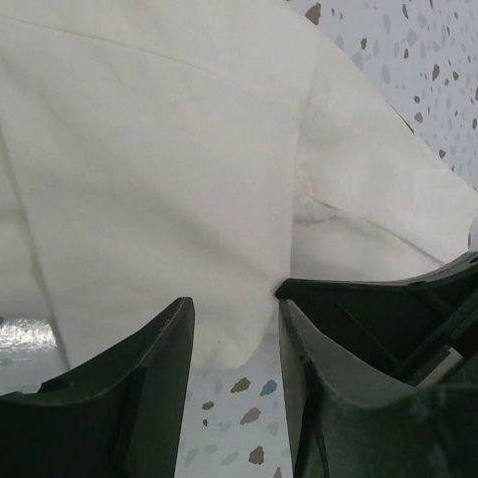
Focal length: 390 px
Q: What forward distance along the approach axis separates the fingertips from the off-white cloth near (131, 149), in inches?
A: 4.4 in
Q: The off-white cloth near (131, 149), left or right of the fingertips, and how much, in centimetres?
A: 6.4 cm to the left
